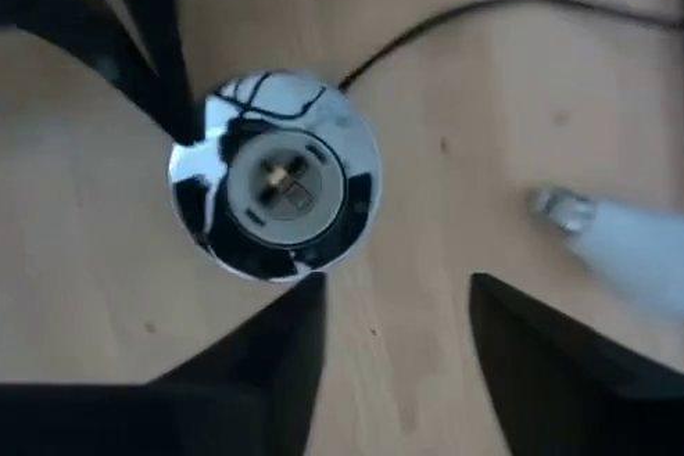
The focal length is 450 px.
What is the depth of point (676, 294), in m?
0.268
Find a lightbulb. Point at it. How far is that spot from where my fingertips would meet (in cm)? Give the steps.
Where the fingertips would meet: at (397, 285), depth ≈ 10.9 cm
Lightbulb: at (650, 257), depth ≈ 26.3 cm
Forward = object depth − fingertip depth = 26.3 − 10.9 = 15.4 cm
Right of the fingertips ≈ 16.4 cm
Down from the fingertips ≈ 1.0 cm
Distance = √(forward² + right² + down²) = √(15.4² + 16.4² + 1.0²) = 22.5 cm
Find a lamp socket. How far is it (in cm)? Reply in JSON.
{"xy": [275, 178], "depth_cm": 22.1}
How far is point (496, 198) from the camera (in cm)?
26.2
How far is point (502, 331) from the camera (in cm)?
8.5
